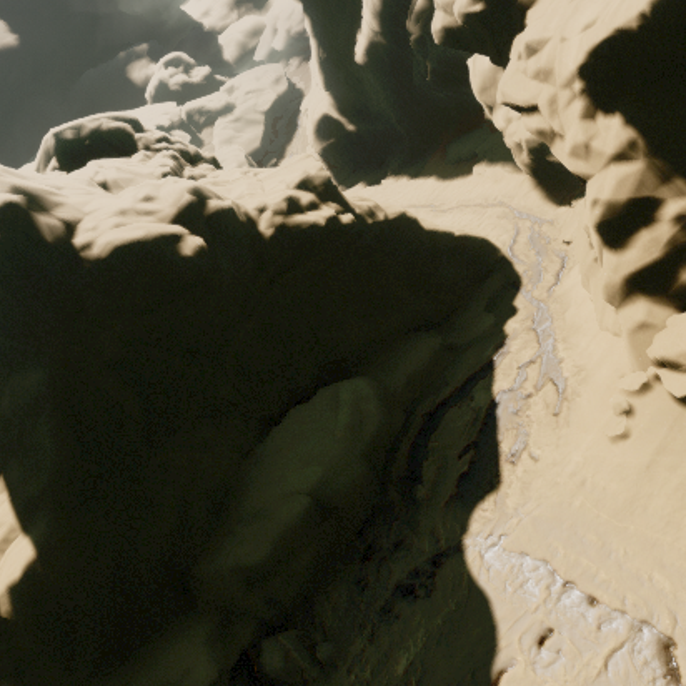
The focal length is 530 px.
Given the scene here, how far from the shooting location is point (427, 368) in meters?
16.7

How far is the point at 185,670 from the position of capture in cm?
1125

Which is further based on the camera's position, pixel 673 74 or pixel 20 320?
pixel 673 74

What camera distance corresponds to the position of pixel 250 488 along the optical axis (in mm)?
13468

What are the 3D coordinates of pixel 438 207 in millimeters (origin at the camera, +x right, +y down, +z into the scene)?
(4878, -7124, 29862)

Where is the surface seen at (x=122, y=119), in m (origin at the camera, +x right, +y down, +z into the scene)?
(-7.96, -7.96, 18.76)

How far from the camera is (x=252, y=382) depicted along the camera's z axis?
55.5 ft

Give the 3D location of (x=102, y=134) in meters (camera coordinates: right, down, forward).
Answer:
(-8.20, -7.03, 17.64)

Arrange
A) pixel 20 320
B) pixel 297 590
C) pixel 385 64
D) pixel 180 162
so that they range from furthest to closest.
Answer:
pixel 385 64 > pixel 180 162 > pixel 297 590 > pixel 20 320

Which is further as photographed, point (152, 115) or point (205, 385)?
point (152, 115)

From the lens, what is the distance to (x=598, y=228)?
12.6 metres

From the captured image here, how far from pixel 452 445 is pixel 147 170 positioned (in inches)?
462

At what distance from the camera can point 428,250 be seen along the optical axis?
1875 cm

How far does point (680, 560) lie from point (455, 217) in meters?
20.1

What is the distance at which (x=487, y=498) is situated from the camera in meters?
12.5

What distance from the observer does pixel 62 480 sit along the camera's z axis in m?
11.1

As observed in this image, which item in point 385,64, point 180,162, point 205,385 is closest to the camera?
point 205,385

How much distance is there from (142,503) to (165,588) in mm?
2213

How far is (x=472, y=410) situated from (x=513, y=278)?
711 centimetres

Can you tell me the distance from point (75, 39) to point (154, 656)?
8865 cm

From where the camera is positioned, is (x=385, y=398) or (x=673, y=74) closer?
(x=673, y=74)

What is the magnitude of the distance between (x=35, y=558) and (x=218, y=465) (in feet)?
16.1

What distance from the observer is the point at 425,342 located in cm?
1727
